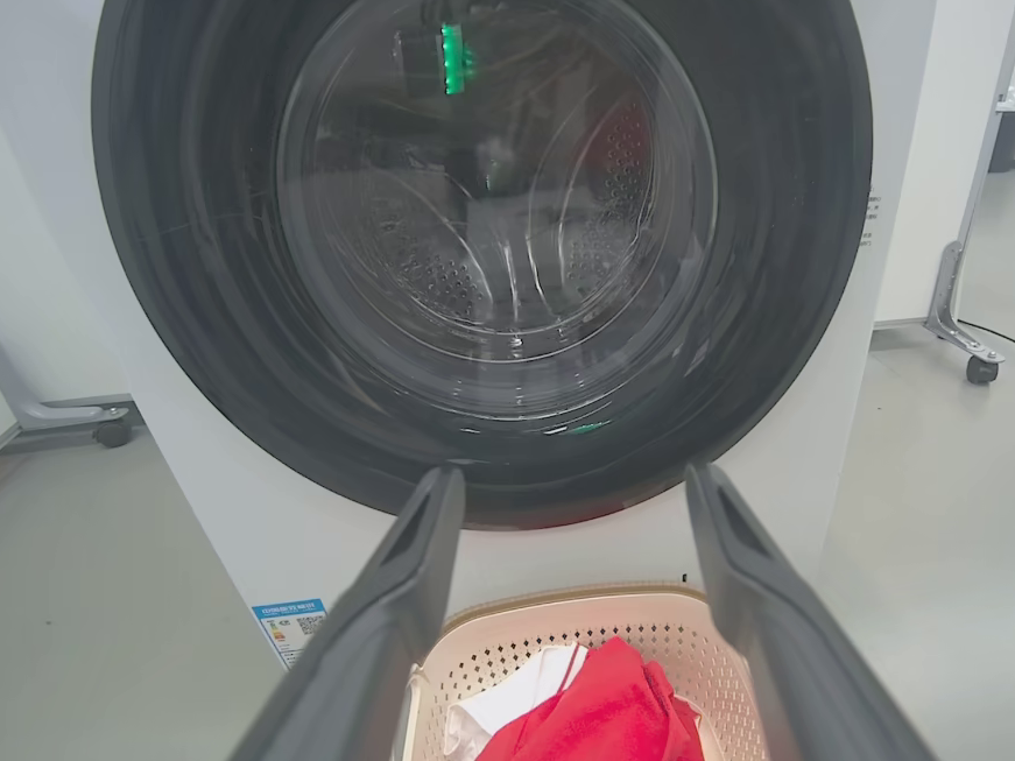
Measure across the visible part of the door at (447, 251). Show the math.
Physical span: about 45.1 cm
Edge pixels: (117, 251), (854, 251)
Span in the image = 854 - 117 = 737 px
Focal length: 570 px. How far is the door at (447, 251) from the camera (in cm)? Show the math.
Depth = focal length * physical span / span in the image = 570 * 45.1 / 737 = 34.9 cm
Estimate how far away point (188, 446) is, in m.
0.422
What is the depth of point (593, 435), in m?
0.422
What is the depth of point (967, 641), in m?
0.575
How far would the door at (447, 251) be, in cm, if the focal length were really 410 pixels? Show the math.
Depth = focal length * physical span / span in the image = 410 * 45.1 / 737 = 25.1 cm
